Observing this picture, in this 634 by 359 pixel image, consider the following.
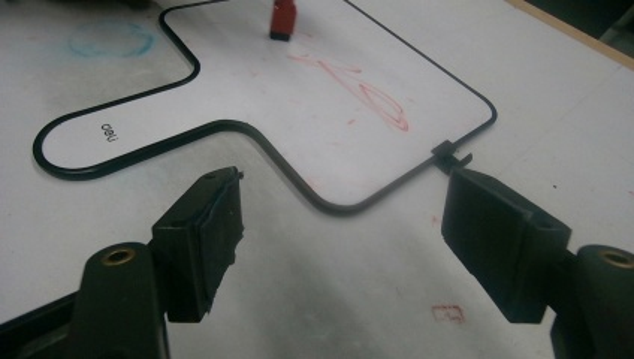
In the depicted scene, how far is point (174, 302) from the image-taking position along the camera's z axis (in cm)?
7.0

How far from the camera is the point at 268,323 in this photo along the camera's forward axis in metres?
0.122

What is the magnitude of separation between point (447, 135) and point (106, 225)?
18.6cm

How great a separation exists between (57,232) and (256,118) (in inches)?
4.05

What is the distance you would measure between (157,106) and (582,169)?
10.35 inches

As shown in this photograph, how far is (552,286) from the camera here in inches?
2.70

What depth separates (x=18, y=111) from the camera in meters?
0.161

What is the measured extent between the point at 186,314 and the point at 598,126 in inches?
12.07

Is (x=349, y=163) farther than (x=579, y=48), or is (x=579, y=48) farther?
(x=579, y=48)

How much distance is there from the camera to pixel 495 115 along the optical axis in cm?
22.2

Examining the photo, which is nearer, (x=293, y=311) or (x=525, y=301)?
(x=525, y=301)

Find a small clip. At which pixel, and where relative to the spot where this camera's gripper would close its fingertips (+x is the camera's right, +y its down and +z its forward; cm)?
[447,157], offset (6.7, -1.9, 7.5)

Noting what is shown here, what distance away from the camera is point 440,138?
0.646ft

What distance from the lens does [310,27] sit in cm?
25.1

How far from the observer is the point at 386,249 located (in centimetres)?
15.0

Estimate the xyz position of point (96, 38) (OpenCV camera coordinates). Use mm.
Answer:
(-141, -91, 207)

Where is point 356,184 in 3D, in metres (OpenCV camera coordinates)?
(0.020, 0.003, 0.165)
